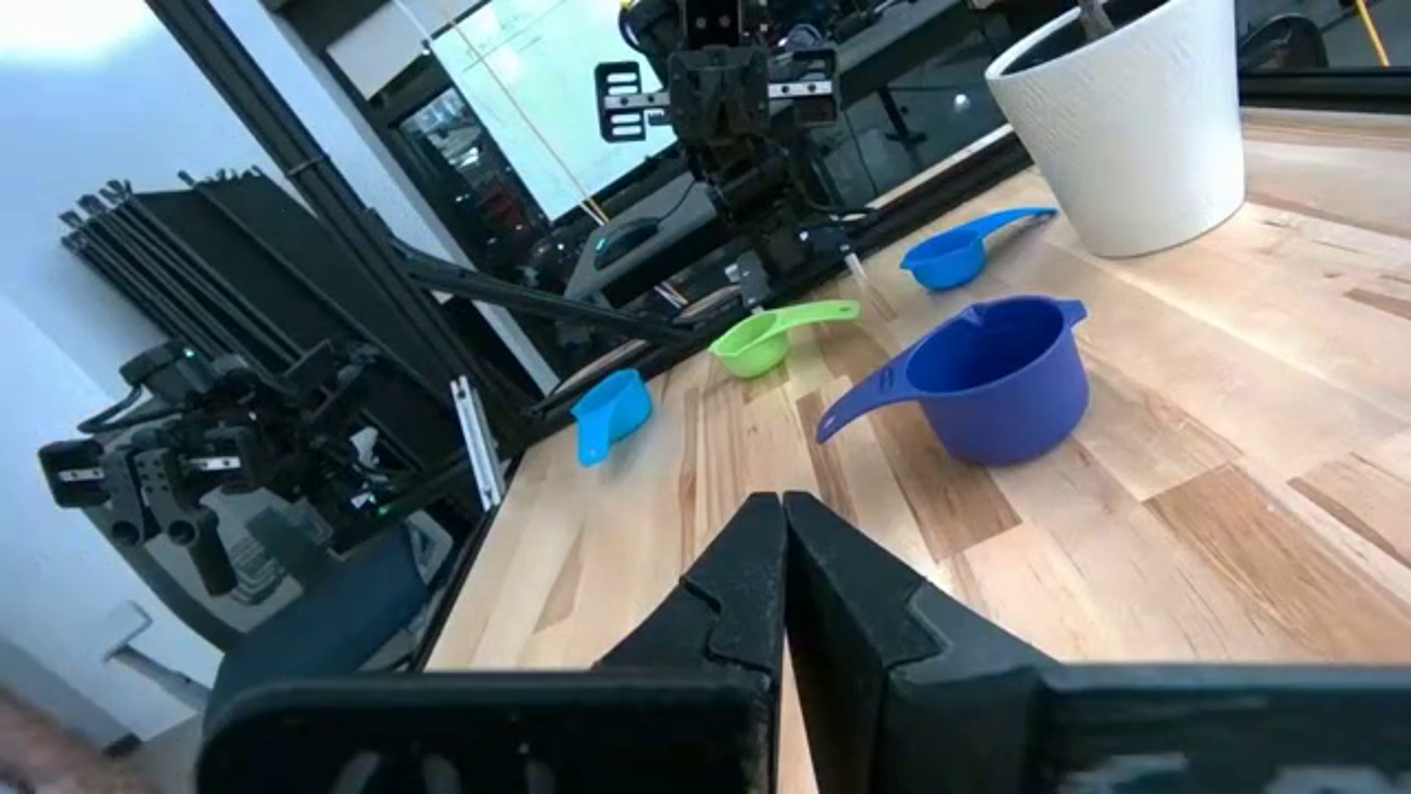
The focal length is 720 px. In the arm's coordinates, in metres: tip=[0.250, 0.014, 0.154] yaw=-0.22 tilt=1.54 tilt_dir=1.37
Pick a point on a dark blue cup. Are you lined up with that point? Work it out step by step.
Dark blue cup: pixel (1010, 409)
Where the gripper would land if it went straight down: below the picture
Error right in the picture ≈ 0.073 m
Error up in the picture ≈ 0.215 m
Picture right, in the arm's axes = (cos(yaw), sin(yaw)) = (cos(-0.22), sin(-0.22)) = (0.976, -0.218)
Picture up, in the arm's axes = (-sin(yaw), cos(yaw)) = (0.218, 0.976)
Move = error right × picture right + error up × picture up = 0.073 × (0.976, -0.218) + 0.215 × (0.218, 0.976) = (0.118, 0.194) m
Goal = tip + move = (0.250, 0.014) + (0.118, 0.194) = (0.368, 0.208) m
Length of the move = √(0.118² + 0.194²) = 0.227 m
Lined up (within 0.02 m)? 0.227 ≥ 0.02, so no
